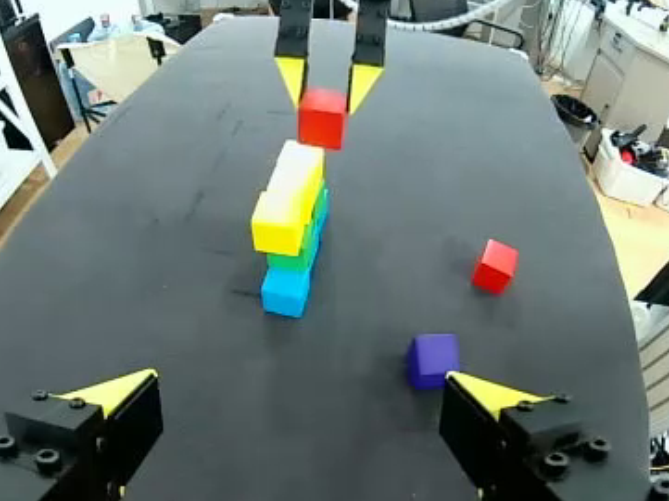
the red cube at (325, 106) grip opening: 3 cm
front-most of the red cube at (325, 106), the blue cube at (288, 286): the red cube
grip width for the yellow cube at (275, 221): 3 cm
